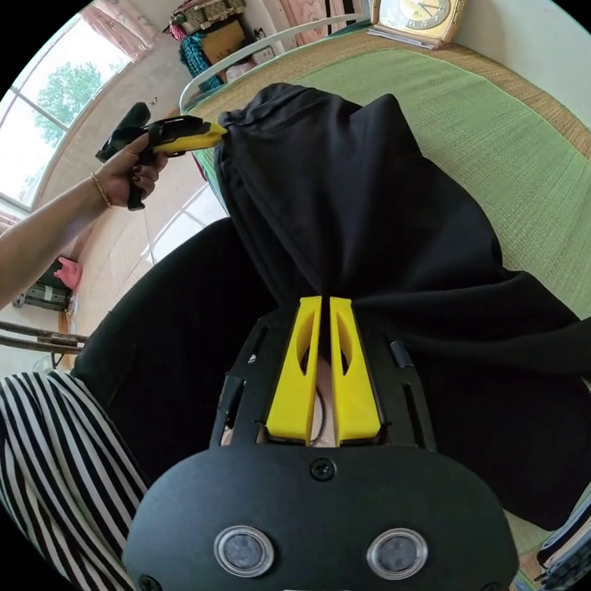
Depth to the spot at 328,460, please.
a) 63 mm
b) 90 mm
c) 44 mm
c)
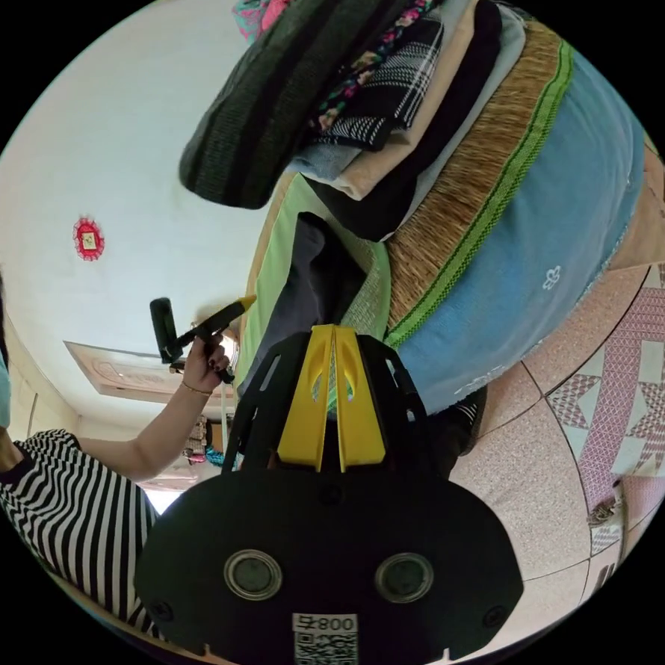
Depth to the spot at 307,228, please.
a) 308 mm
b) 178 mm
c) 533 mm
a)
